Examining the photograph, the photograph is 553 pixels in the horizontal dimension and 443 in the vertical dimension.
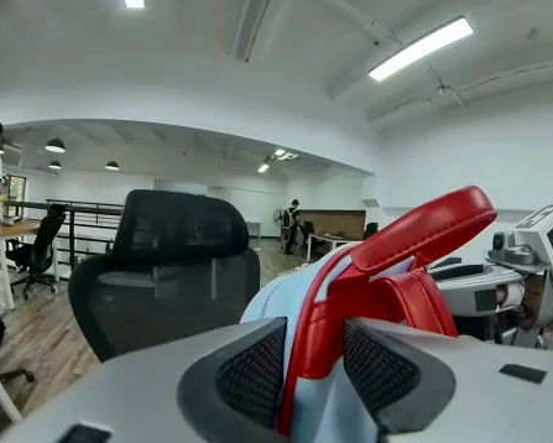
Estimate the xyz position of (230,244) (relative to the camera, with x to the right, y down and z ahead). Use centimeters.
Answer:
(-13.3, 6.5, 54.6)

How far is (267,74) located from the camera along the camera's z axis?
8.404 ft

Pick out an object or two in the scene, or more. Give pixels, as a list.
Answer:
- red strap (313,324)

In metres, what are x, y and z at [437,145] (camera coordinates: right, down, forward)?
(2.450, -1.252, 2.120)

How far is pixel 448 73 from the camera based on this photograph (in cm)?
137.9

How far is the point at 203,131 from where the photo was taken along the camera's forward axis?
2468mm

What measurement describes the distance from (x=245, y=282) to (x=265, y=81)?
3086 mm

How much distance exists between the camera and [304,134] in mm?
2803

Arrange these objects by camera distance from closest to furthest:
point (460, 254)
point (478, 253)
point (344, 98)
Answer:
point (478, 253) → point (460, 254) → point (344, 98)

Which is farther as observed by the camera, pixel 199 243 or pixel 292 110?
pixel 292 110

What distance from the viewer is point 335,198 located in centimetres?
454.7

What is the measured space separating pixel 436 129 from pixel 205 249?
3.50 m

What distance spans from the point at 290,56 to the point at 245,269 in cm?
310.7

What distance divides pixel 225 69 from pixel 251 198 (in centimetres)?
347.7

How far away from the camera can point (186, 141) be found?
500.6 cm

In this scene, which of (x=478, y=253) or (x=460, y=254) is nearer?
(x=478, y=253)

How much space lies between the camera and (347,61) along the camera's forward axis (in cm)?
209.8

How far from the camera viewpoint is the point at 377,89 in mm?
2379
